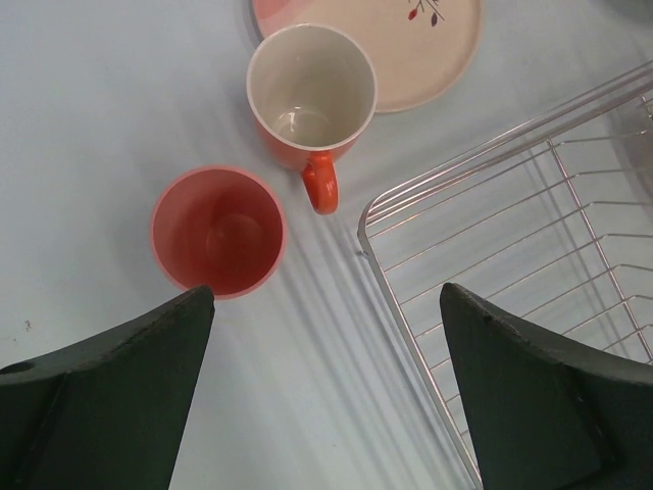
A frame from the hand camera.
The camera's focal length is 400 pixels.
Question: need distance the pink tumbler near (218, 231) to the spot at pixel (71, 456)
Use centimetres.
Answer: Estimated: 26.7cm.

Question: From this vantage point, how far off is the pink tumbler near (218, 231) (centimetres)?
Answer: Depth: 32.9cm.

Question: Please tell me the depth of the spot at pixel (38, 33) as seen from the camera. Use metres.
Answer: Somewhere near 0.319m.

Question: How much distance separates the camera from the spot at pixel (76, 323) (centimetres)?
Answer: About 31.1cm from the camera.

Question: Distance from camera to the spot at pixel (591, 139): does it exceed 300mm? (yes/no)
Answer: yes

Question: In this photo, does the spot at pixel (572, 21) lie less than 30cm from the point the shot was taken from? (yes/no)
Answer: no

